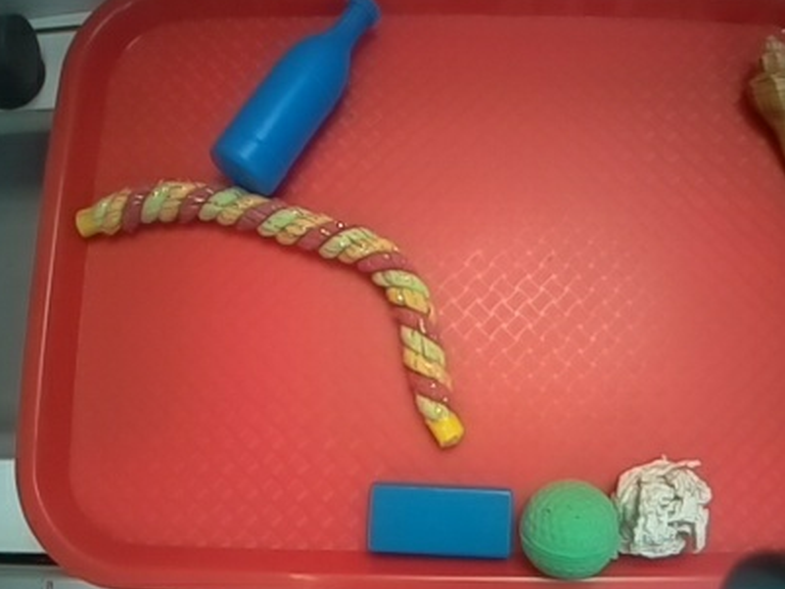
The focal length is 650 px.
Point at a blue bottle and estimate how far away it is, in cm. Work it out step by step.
Location: (290, 94)
Endpoints: (272, 69), (332, 112)
Span in the image = √((332 − 272)² + (112 − 69)²) = 74 px
Real span ≈ 3.5 cm
Distance = focal length × real span ÷ span in the image = 650 × 3.5 ÷ 74 = 30.7 cm
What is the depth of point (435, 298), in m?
0.329
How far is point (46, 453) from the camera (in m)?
0.305
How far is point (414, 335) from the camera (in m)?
0.318
